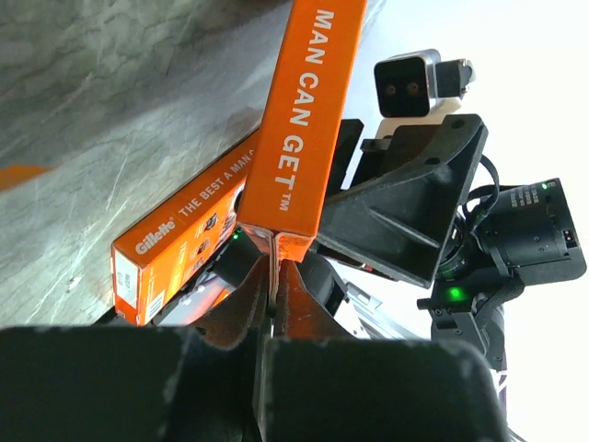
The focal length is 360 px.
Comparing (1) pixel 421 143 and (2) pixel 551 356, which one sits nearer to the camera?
(1) pixel 421 143

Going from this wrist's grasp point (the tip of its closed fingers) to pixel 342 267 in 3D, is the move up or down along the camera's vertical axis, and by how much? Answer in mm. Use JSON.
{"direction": "down", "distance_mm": 79}

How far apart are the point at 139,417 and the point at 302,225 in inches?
3.07

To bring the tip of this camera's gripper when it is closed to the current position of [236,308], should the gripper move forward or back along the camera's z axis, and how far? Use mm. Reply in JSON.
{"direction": "back", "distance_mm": 59}

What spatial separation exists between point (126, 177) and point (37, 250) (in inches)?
1.91

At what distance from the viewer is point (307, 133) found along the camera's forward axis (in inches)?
4.31

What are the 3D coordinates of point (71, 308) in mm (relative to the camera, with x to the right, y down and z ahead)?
(-129, 49, 207)

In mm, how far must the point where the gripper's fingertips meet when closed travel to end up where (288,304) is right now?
55

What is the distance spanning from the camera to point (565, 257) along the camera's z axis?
0.243 metres

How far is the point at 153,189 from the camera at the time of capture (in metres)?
0.203

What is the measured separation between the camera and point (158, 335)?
0.110 ft

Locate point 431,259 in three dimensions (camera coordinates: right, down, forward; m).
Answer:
(0.072, 0.019, 0.189)

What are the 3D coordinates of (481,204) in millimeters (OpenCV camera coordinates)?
(139, -14, 263)

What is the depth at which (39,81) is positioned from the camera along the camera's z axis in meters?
0.100

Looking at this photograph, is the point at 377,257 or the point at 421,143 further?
the point at 421,143

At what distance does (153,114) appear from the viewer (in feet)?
0.519

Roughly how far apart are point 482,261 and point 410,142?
12.8 cm

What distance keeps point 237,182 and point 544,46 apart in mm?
416

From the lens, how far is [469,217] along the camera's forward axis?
0.266 m

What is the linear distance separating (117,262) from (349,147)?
165 millimetres

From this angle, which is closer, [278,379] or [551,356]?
[278,379]

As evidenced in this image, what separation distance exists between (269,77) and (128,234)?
0.463 ft

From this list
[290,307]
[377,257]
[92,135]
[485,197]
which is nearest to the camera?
[290,307]

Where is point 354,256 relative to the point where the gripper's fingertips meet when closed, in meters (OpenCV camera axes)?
(0.035, -0.002, 0.021)

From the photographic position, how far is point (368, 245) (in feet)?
0.567

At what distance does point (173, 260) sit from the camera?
232 mm

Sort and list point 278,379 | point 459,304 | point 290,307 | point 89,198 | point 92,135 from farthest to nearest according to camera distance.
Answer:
point 459,304 → point 89,198 → point 92,135 → point 290,307 → point 278,379
